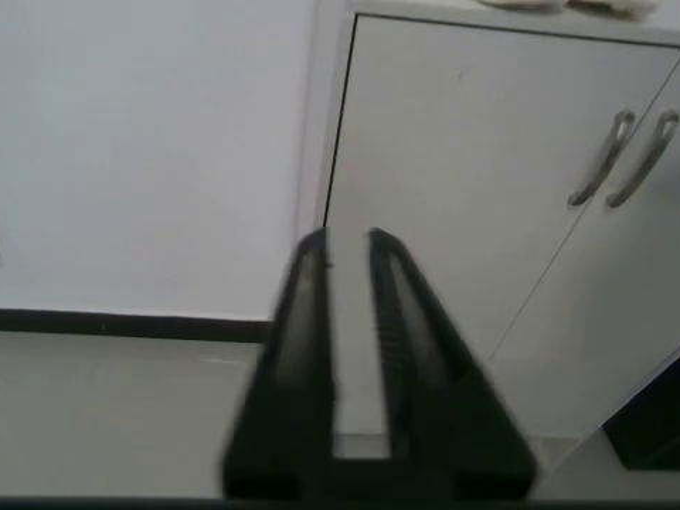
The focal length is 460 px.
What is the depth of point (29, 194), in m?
0.645
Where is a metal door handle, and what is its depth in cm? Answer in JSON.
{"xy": [622, 125], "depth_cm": 33.9}
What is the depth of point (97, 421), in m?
0.741
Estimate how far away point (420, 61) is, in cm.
30.6
